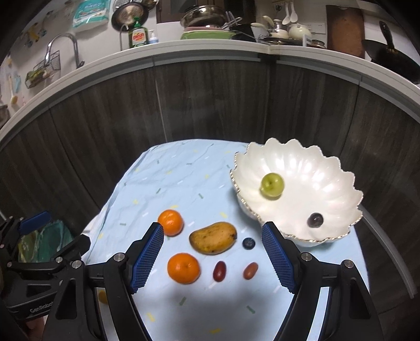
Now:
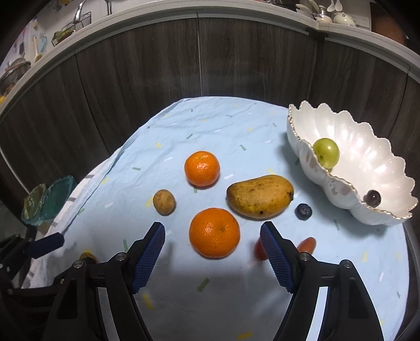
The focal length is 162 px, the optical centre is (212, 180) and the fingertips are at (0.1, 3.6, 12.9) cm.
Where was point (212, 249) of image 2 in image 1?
[182, 279]
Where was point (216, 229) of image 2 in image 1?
[182, 267]
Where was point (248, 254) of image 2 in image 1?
[209, 278]
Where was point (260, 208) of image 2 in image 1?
[211, 249]
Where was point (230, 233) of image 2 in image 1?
[192, 268]
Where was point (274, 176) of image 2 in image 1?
[221, 223]
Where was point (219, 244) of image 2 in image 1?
[186, 276]
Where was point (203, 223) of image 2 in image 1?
[174, 264]
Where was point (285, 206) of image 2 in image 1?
[230, 243]
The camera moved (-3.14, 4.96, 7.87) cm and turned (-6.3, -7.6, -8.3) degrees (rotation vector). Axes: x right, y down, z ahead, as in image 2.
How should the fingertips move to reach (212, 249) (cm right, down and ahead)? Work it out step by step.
Same point in image 1: (182, 279)
Lens distortion: too large to triangulate
Depth by eye ≈ 12.7 cm
Right of the camera ≈ 0.0 cm
Down from the camera ≈ 5.8 cm
From the fingertips = (right, down, depth) − fingertips = (0.0, 5.8, 12.7) − (0.1, 3.6, 12.9) = (-0.1, 2.2, -0.2) cm
Is that point where the fingertips would close? no
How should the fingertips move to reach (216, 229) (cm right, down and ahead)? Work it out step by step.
Same point in image 1: (182, 267)
Lens distortion: too large to triangulate
Depth by eye ≈ 13.0 cm
Right of the camera ≈ 0.3 cm
Down from the camera ≈ 4.1 cm
From the fingertips = (right, down, depth) − fingertips = (0.3, 4.1, 13.0) − (0.1, 3.6, 12.9) = (0.2, 0.5, 0.1) cm
Is that point where the fingertips would close? yes
